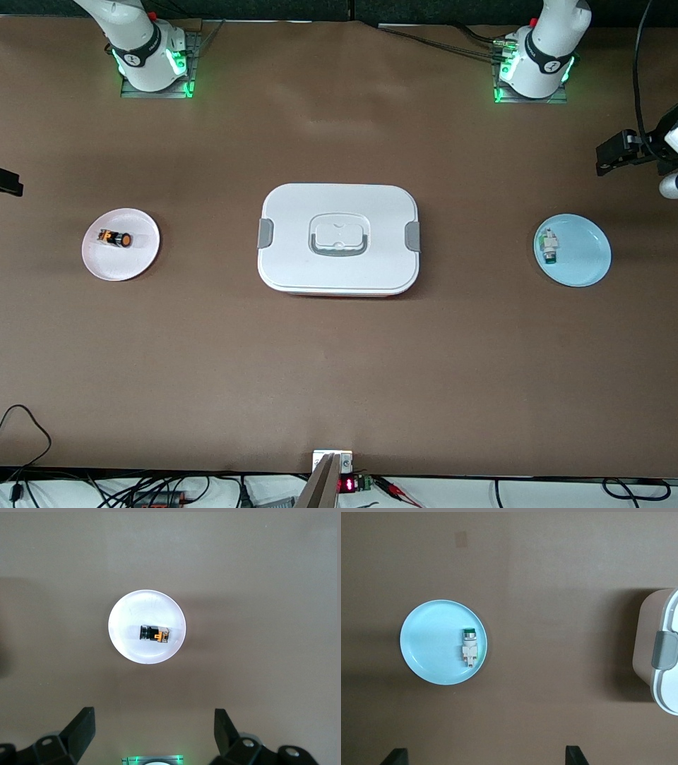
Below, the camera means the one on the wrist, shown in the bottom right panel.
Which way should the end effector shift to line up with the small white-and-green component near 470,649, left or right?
left
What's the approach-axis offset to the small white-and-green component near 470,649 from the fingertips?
about 15.4 inches
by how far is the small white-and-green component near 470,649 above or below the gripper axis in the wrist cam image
up by 1.3 inches
